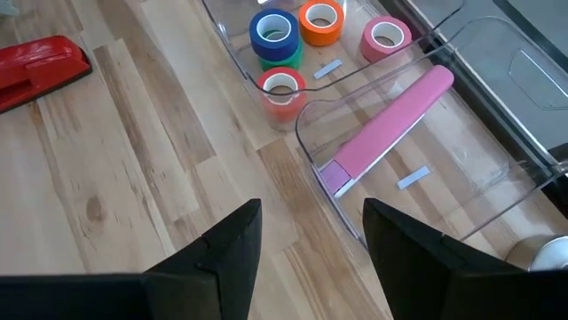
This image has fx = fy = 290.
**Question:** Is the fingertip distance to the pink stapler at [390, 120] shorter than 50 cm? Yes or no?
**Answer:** yes

